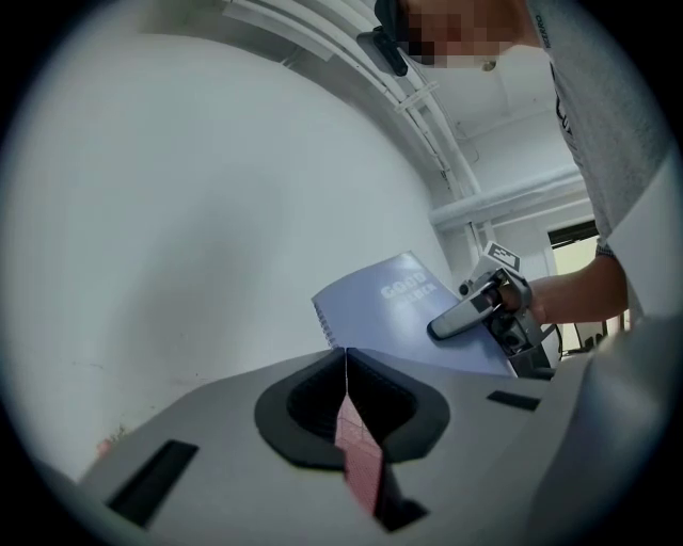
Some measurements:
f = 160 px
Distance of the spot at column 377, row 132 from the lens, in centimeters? 91.8 cm
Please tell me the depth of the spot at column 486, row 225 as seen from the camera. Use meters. 1.129 m
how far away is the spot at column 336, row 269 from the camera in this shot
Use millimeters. 520 mm
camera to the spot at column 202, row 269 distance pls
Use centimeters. 27.5 cm
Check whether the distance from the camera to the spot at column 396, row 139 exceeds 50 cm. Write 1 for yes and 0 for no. 1
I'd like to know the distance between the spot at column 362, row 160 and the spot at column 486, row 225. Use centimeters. 126.0 cm
